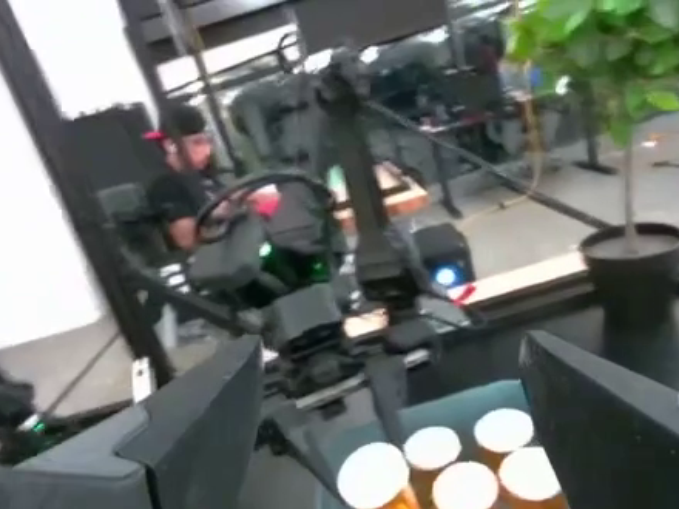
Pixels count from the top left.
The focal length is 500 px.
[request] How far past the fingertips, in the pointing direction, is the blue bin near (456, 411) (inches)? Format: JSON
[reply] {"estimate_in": 11}
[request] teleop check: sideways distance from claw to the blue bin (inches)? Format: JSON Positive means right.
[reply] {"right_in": 3}
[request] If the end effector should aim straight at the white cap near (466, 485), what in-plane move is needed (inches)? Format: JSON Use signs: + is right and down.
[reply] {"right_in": 3, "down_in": 9}
